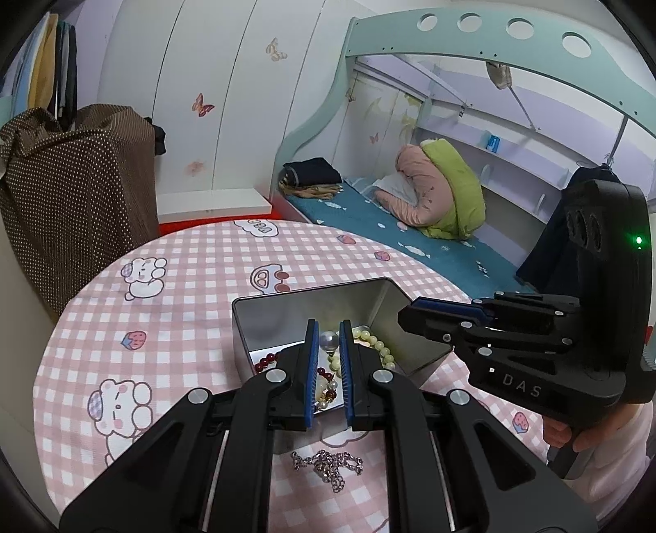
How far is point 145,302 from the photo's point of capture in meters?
0.21

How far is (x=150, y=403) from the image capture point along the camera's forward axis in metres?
0.13

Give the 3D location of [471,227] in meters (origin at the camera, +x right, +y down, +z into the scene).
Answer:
(0.872, -0.217, 1.345)

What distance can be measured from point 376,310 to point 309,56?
1531 mm

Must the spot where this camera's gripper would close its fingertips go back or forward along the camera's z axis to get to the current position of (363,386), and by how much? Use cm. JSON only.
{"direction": "back", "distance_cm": 5.5}

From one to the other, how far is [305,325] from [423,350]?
0.343 ft

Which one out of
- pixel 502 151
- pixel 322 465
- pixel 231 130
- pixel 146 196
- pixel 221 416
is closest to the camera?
pixel 221 416

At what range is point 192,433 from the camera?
1.92 inches

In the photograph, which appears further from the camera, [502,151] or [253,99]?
[502,151]

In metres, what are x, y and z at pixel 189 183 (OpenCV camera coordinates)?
(-0.785, -0.454, 1.216)

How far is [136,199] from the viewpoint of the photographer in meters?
0.62

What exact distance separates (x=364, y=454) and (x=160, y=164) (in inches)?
57.66

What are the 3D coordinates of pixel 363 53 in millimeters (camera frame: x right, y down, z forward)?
(200, -1190, 1052)

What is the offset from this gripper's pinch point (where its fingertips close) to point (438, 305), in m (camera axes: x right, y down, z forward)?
(0.075, -0.006, 0.026)

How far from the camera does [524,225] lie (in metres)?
1.27

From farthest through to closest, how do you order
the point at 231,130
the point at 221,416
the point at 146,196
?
the point at 231,130 > the point at 146,196 > the point at 221,416

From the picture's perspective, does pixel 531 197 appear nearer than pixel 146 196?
No

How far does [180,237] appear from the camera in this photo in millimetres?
319

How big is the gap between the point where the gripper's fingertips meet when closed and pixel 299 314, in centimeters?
7.5

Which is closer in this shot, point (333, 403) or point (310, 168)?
point (333, 403)

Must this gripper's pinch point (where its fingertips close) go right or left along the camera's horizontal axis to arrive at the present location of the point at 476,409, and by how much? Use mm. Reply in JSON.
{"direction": "right", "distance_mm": 45}

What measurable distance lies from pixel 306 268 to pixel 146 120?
1017 mm

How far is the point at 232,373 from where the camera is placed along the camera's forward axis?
0.18 m

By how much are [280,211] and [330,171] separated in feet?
1.21

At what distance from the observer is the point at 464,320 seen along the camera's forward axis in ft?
0.42

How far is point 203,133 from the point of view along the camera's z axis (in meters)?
1.10

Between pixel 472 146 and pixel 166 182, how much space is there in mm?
1932
